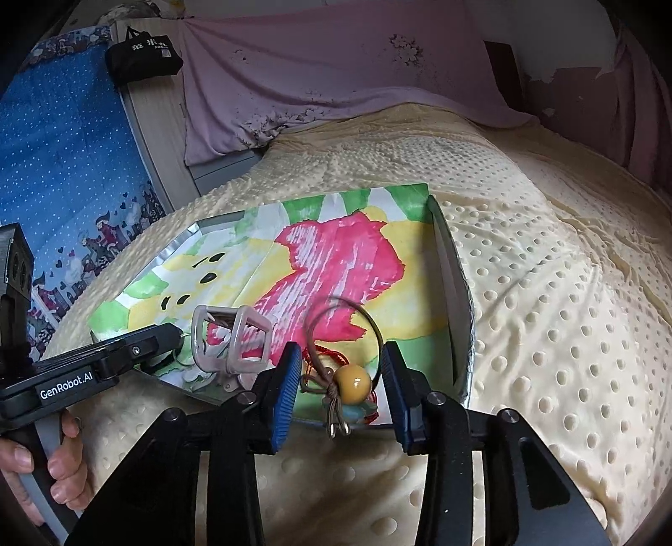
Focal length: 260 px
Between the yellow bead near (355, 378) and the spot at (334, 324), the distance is 7.7 centimetres.
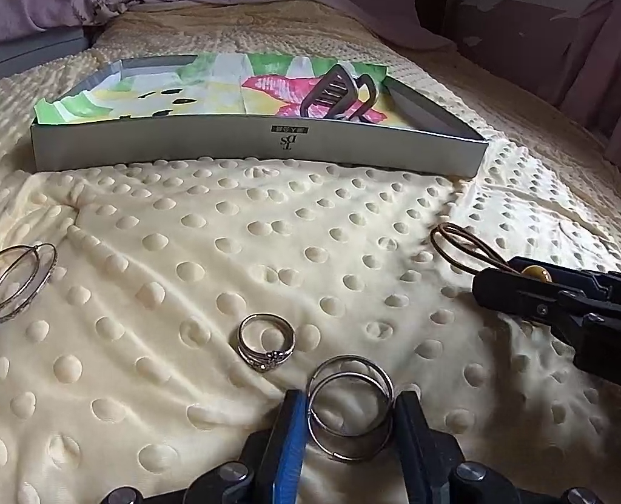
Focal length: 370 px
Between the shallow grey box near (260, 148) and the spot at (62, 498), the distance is 21.8 centimetres.
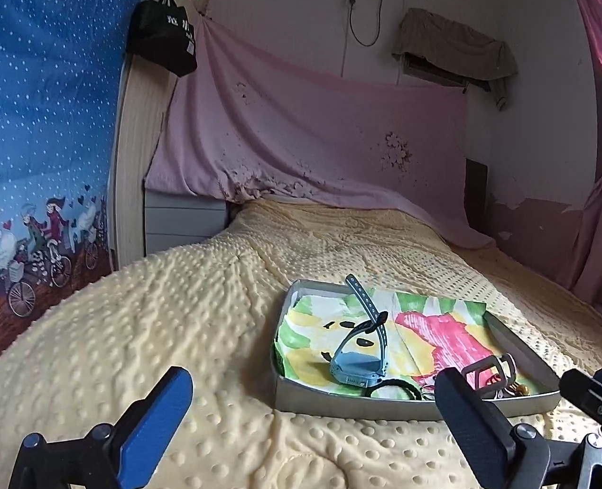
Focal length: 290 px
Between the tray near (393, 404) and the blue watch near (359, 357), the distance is 7.7 centimetres.
